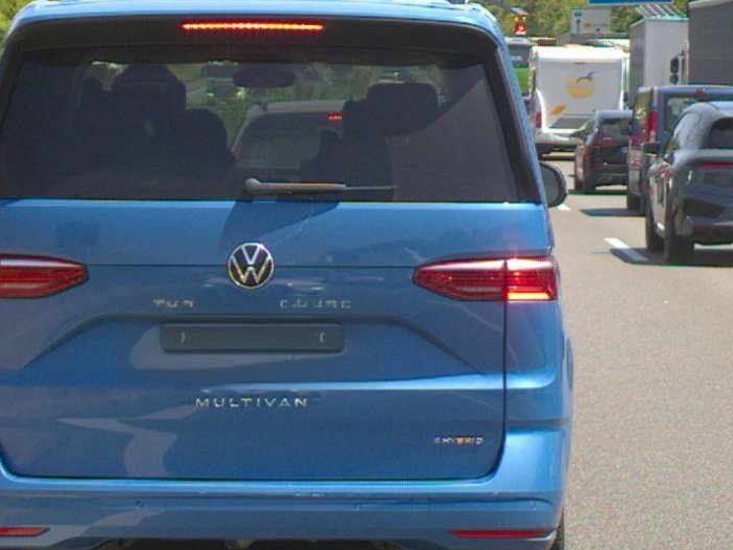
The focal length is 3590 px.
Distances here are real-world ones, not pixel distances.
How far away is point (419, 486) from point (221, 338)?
693mm

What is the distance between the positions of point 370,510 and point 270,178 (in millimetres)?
971

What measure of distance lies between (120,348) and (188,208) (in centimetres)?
44

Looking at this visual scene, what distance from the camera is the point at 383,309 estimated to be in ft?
33.1

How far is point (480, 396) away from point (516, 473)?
0.24 m

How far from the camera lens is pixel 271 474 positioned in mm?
10126

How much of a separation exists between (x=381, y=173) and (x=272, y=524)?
40.6 inches

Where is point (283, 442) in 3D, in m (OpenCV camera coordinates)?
(-0.23, 0.47, 10.13)

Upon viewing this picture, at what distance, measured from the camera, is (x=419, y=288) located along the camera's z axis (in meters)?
10.1

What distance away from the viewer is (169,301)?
33.2 ft

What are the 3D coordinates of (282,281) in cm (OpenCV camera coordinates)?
(-23, 2, 1006)

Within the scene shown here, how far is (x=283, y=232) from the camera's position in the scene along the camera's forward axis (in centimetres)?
1009

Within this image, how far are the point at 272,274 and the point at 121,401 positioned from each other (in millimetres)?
651

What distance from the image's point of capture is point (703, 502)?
47.2 ft

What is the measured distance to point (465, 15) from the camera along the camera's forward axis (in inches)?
406

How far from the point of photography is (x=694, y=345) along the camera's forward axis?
24001 mm

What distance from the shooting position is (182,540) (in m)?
10.0

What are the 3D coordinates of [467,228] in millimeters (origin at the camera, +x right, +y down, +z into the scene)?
(284, -130, 10128)
